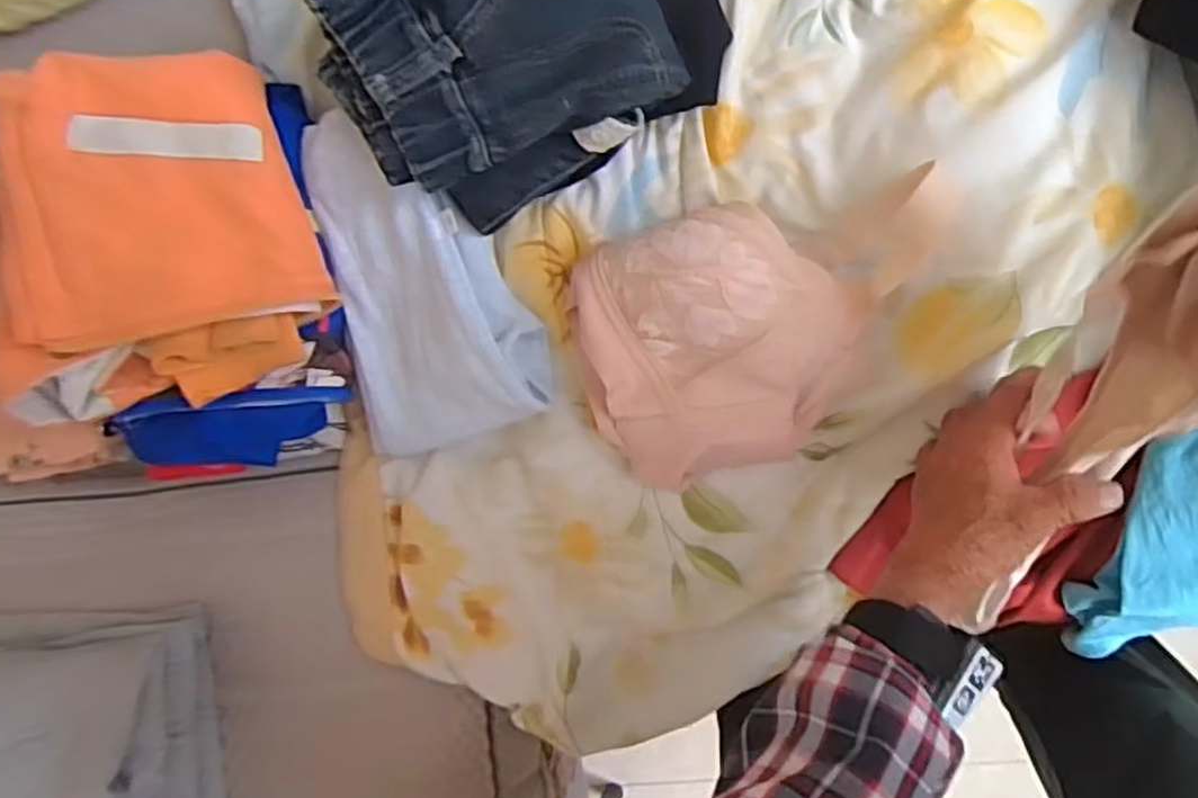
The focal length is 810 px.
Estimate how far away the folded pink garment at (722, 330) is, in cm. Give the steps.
Endpoints: (569, 321), (871, 321)
Actual span ≈ 17.7 cm
Apparent span = 871 − 569 = 302 px
Distance = focal length × actual span / apparent span = 810 × 17.7 / 302 = 47.5 cm
